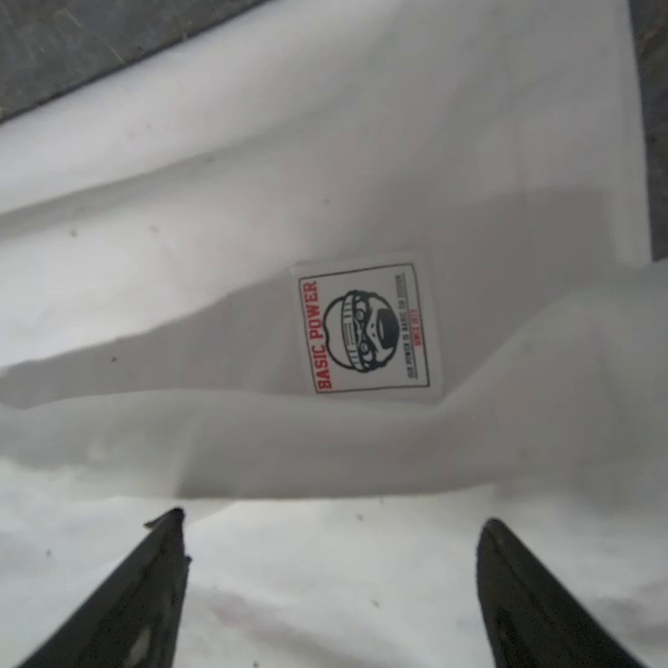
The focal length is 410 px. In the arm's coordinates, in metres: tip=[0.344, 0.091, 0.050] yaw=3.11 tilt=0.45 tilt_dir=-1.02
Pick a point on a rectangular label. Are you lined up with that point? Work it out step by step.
Rectangular label: pixel (368, 326)
Spot straight below the gripper: (362, 459)
Gap right in the image ≈ 0.002 m
Gap up in the image ≈ 0.040 m
Image right, in the arm's axes = (cos(yaw), sin(yaw)) = (cos(3.11), sin(3.11)) = (-1.000, 0.032)
Image up, in the arm's axes = (-sin(yaw), cos(yaw)) = (-0.032, -1.000)
Move = gap right × image right + gap up × image up = 0.002 × (-1.000, 0.032) + 0.040 × (-0.032, -1.000) = (-0.003, -0.040) m
Target = tip + move = (0.344, 0.091) + (-0.003, -0.040) = (0.341, 0.051) m
Distance to move = √((-0.003)² + (-0.040)²) = 0.040 m
Lined up (within 0.02 m)? 0.040 ≥ 0.02, so no
